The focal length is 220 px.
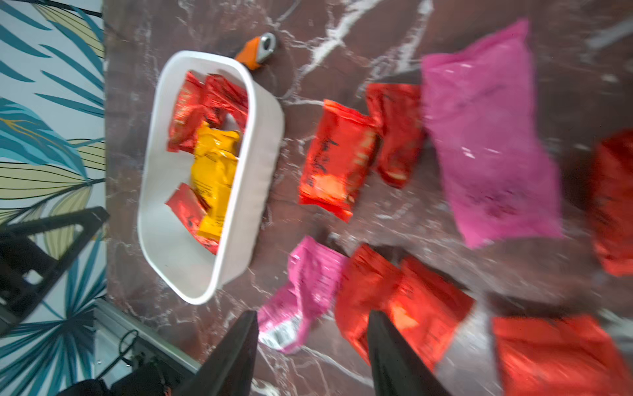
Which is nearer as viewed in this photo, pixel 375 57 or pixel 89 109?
pixel 375 57

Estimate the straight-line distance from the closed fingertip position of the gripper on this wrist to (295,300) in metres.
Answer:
0.135

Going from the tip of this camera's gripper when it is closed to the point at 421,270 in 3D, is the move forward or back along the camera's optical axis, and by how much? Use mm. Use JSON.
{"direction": "forward", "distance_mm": 89}

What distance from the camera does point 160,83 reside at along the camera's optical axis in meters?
0.263

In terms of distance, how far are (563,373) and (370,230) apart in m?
0.141

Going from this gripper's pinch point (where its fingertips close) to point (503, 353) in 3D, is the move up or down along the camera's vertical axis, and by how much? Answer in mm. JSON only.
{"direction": "down", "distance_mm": 48}

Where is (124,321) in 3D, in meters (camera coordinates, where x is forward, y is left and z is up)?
(0.467, 0.392, -0.249)

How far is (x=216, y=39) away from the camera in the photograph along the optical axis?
309 millimetres

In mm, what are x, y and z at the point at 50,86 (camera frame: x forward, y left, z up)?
(469, 552, 213)

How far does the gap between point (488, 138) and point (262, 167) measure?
0.186 metres

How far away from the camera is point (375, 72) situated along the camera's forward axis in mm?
206

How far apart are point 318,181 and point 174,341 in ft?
1.281

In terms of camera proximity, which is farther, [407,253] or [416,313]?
[407,253]

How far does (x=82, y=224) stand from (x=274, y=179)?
0.570 feet

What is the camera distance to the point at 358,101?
0.703 feet

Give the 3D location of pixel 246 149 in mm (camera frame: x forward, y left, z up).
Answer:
(199, 58, 37)

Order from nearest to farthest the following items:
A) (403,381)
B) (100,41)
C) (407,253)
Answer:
(403,381), (407,253), (100,41)

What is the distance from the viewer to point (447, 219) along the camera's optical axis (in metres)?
0.182

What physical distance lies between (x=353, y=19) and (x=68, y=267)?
0.320m

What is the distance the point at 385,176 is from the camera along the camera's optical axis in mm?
161

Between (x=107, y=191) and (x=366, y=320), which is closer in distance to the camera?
(x=366, y=320)

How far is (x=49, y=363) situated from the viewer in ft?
1.604

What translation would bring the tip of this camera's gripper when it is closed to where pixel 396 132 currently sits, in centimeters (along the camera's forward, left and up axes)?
(6.4, -6.1, 9.2)

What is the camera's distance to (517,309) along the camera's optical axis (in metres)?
0.162

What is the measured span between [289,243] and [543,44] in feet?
0.853

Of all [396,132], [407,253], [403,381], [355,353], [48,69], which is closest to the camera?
[403,381]

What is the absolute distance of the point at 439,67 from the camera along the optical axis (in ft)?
0.481
